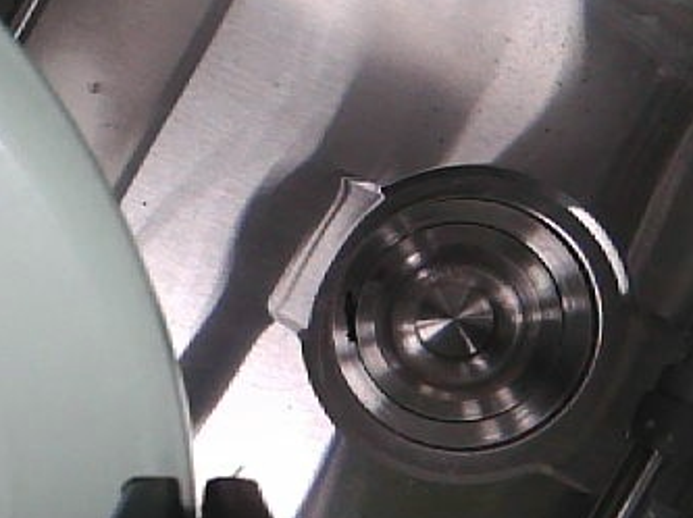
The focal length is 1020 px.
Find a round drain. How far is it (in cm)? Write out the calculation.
Position in the image: (456, 323)
Edge pixels: (387, 446), (536, 186)
Size in the image = √((536 − 387)² + (446 − 186)²) = 300 px
Physical size ≈ 12.6 cm
Distance from the camera = focal length × physical size / size in the image = 1020 × 12.6 / 300 = 42.8 cm
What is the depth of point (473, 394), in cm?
42.2
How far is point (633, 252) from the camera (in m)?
0.42
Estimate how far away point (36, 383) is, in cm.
14.8
